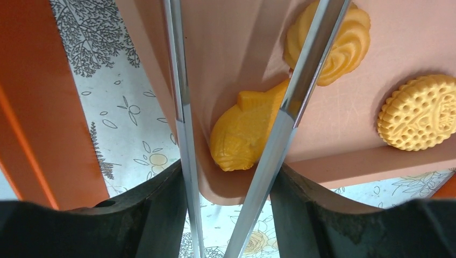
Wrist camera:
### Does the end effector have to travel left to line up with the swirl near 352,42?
No

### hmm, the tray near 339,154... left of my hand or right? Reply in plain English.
I'm going with right.

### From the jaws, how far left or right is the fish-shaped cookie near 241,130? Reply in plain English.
Should be 0.7 cm right.

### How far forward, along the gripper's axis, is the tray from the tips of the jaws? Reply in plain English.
0.6 cm forward.

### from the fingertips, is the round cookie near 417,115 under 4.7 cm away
No

